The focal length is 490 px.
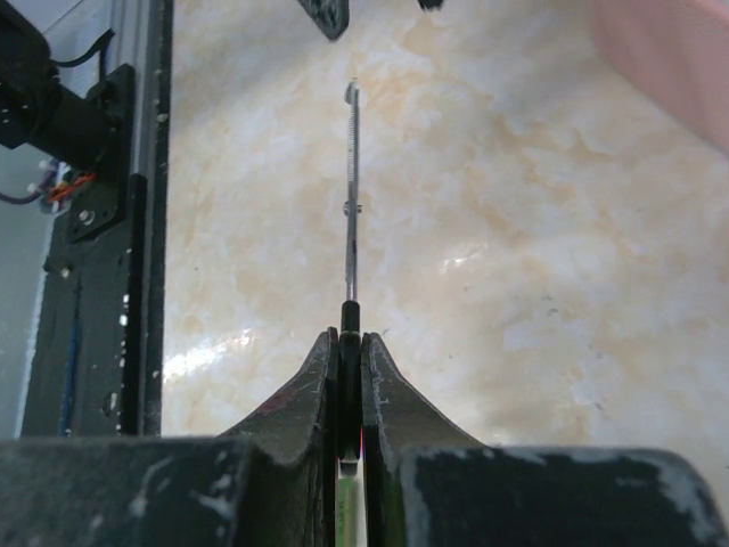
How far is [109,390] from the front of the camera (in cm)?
37.0

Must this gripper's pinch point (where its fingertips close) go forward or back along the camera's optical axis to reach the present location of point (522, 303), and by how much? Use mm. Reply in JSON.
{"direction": "forward", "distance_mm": 91}

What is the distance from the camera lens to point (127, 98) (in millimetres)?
492

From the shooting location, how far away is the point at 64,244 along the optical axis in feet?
1.520

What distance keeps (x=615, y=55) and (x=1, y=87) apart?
1.394ft

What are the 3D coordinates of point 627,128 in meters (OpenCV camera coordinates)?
(0.130, -0.072, 0.242)

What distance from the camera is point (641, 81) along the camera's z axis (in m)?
0.238

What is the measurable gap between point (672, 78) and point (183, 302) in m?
0.326

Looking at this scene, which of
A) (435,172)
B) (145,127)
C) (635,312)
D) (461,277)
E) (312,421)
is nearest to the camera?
(312,421)

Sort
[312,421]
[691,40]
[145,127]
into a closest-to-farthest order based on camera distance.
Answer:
1. [312,421]
2. [691,40]
3. [145,127]

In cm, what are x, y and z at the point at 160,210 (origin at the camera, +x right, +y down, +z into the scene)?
(-17.8, -5.5, 42.9)

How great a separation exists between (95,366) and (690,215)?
41.0cm

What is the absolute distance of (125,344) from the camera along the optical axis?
0.380 meters

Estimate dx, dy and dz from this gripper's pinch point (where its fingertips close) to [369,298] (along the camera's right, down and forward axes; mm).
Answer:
(6, -7, 136)

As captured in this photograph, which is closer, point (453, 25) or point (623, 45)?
point (623, 45)

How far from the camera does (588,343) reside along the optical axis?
0.219m

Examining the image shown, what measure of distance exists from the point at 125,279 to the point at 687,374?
39.1 centimetres

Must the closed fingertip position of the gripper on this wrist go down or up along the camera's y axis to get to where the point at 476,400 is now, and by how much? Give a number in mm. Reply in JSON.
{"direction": "down", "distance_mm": 40}

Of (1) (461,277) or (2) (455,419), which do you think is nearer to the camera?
(2) (455,419)

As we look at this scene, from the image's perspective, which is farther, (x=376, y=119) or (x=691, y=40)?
(x=376, y=119)

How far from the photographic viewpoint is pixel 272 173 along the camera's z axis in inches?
14.29

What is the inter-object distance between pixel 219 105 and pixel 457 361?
313 mm

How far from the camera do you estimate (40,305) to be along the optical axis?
0.453 m

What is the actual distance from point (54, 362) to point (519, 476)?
0.468 meters

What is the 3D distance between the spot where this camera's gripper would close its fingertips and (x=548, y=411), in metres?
0.117

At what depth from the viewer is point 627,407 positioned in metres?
0.204

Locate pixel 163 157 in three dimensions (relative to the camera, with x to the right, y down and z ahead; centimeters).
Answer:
(-18.4, -10.6, 44.9)
